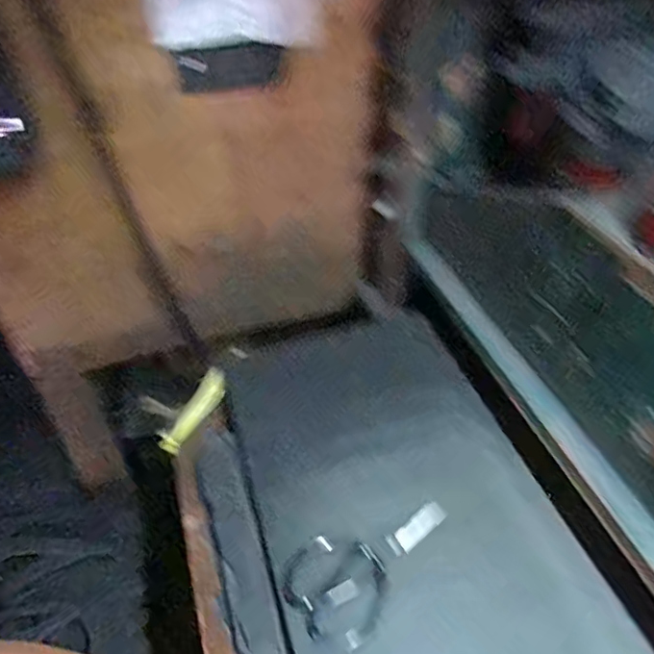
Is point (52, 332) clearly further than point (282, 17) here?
Yes

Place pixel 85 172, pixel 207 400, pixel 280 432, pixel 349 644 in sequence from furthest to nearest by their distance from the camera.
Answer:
1. pixel 85 172
2. pixel 207 400
3. pixel 280 432
4. pixel 349 644

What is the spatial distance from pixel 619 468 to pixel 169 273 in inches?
33.75

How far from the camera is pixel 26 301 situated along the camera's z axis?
41.38 inches

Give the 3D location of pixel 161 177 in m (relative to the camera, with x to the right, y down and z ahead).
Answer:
(-0.283, -0.255, 0.992)

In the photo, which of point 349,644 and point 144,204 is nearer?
point 349,644

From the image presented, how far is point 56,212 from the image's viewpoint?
955 millimetres

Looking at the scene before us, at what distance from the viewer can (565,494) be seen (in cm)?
63.2

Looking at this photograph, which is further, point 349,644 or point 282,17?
point 282,17

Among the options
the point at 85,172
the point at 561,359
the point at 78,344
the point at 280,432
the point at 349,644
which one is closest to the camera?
the point at 349,644

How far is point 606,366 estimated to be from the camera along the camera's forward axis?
600 mm

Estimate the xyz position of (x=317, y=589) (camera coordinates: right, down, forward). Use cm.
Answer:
(-0.9, 26.5, 58.5)

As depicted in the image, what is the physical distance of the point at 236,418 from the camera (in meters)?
0.77

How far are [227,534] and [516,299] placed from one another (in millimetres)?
451

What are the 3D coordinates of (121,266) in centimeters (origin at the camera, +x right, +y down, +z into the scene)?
(-38.4, -11.2, 108.8)

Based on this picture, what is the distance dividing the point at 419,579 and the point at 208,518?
26.4cm

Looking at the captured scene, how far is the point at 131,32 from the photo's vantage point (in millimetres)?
762

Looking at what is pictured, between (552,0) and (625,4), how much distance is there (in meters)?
0.07

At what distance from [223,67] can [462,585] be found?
2.494 ft

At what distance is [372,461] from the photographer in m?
0.70

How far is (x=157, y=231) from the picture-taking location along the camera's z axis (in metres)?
1.08

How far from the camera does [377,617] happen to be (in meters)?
0.57

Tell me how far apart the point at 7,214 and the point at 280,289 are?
1.758 ft
